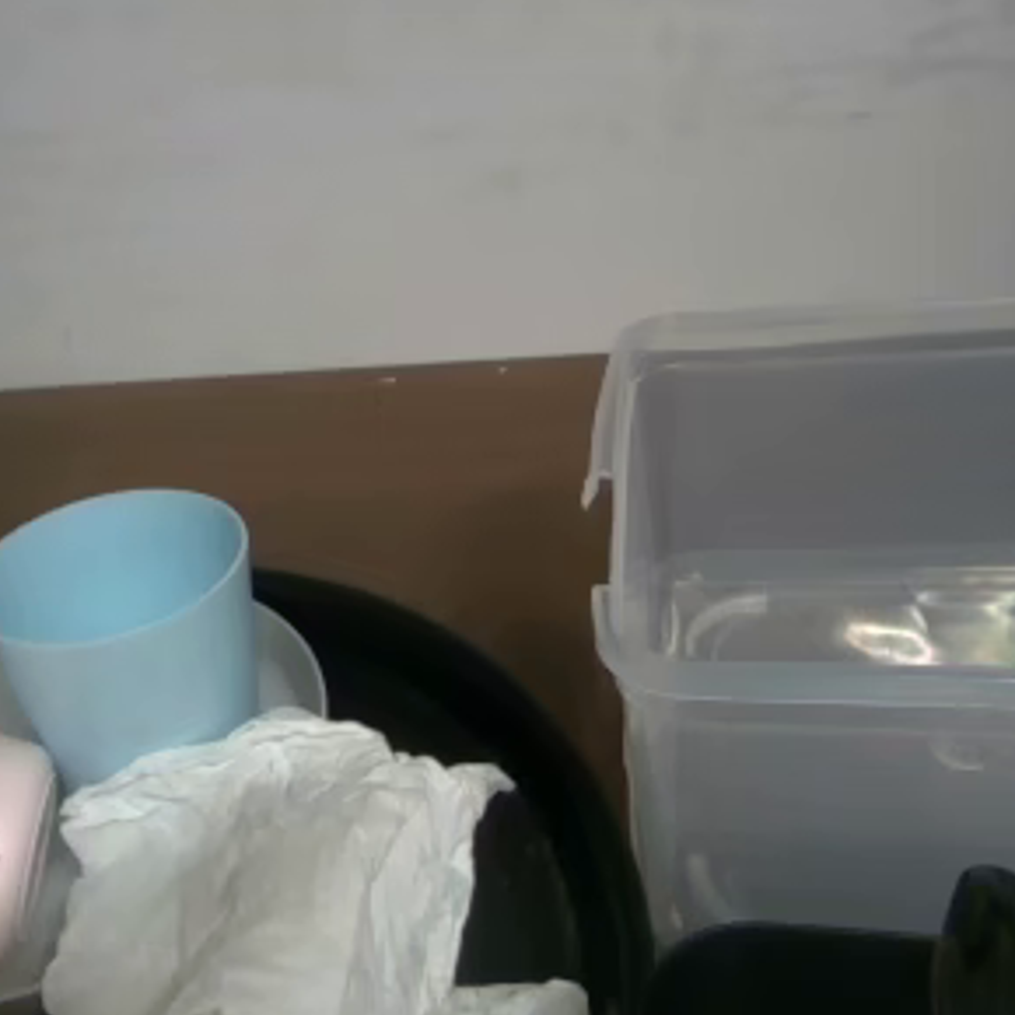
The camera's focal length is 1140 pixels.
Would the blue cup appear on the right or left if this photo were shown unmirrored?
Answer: left
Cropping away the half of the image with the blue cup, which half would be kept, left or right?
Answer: right
